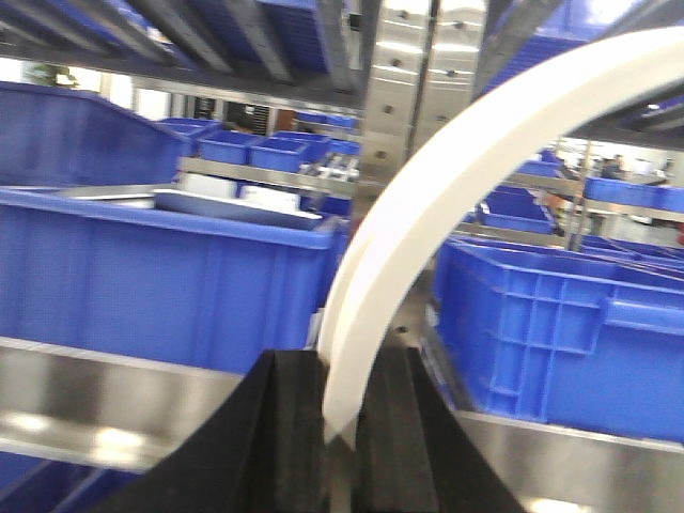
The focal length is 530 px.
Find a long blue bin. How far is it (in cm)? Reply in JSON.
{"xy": [172, 288], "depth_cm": 51.5}
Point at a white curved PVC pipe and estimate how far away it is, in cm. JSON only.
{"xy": [594, 79], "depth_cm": 8.6}
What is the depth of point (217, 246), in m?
0.524
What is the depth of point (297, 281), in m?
0.531
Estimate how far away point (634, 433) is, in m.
0.527
